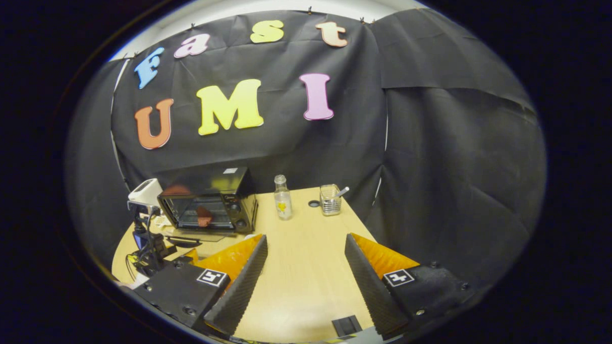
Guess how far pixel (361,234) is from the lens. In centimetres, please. ~49.4 centimetres.
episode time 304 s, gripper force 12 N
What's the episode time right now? The episode time is 304 s.
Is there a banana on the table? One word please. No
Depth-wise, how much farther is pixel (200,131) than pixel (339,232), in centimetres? ~18.5 centimetres.
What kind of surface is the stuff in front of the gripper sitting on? It's on a light wood-coloured table.
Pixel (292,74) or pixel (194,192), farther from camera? Pixel (292,74).
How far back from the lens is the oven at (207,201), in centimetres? ~44.3 centimetres.
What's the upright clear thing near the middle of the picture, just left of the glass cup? It's a clear bottle with a small yellow mark on it.
